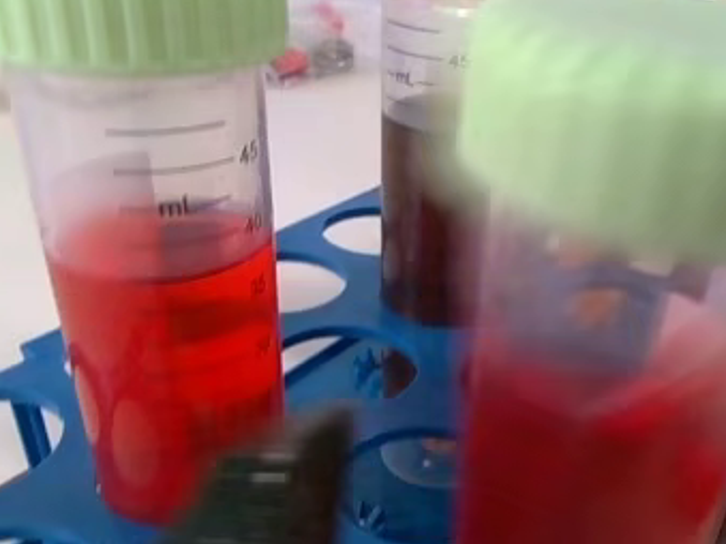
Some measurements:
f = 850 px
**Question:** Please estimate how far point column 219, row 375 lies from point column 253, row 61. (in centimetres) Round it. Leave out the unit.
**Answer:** 4

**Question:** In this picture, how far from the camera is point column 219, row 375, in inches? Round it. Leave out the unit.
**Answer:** 5

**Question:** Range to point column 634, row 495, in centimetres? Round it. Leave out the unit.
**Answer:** 7

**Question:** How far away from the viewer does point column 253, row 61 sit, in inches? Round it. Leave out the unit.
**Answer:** 4

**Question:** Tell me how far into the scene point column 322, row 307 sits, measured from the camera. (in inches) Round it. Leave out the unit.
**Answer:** 7

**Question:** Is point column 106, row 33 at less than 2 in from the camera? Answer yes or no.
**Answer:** No.

